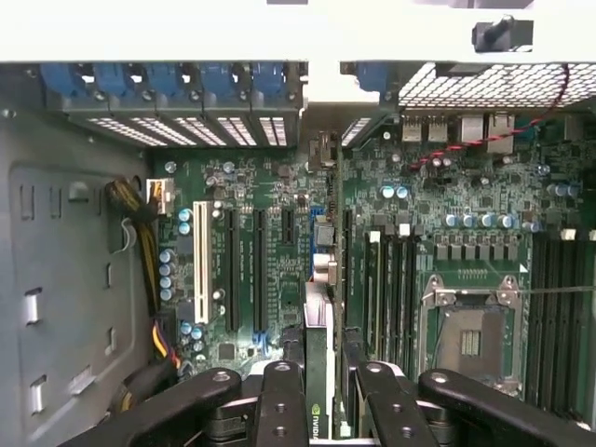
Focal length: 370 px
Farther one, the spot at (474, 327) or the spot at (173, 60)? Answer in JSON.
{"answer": "spot at (474, 327)"}
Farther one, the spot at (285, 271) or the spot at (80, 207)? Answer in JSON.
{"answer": "spot at (285, 271)"}
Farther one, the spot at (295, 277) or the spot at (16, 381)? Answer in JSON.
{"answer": "spot at (295, 277)"}
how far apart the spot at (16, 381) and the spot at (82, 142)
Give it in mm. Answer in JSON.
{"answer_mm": 111}
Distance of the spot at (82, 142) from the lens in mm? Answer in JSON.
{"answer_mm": 184}
